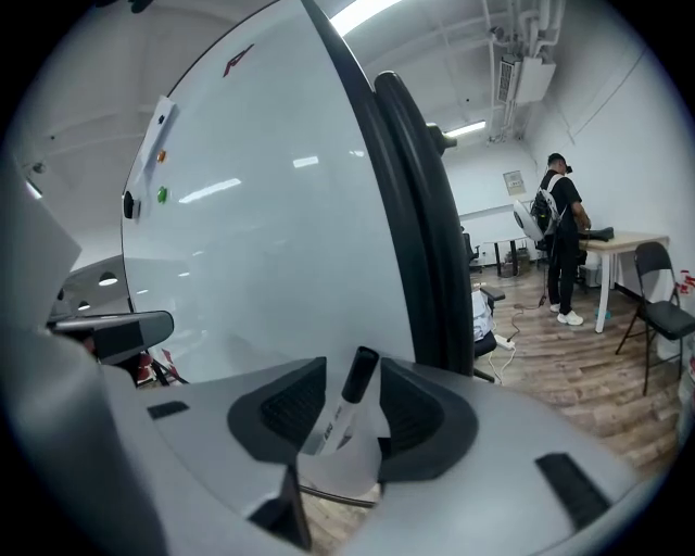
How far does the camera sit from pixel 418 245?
4.12 inches

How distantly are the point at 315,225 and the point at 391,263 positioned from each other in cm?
6.4

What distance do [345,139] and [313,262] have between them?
9.5 centimetres

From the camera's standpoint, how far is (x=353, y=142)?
0.317 feet

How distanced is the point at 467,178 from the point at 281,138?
5.23m

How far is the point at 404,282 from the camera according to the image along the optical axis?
0.10m

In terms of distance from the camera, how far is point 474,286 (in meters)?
2.87

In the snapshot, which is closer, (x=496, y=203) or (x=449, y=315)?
(x=449, y=315)

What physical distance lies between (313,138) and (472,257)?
487.3cm

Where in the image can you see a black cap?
[359, 376]

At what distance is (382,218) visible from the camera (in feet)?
0.33

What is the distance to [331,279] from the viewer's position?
0.12m

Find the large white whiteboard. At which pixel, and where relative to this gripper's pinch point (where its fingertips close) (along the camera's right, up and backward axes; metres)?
[262, 217], offset (-0.069, 0.103, -0.019)

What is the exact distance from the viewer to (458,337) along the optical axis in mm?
99

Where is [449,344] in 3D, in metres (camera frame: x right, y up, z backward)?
(0.076, -0.053, -0.110)

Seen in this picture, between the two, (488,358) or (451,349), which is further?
(488,358)

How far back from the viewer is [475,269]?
379.0 centimetres

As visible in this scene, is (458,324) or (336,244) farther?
(336,244)

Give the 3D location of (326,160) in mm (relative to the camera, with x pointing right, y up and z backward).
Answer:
(-18, 84, -103)
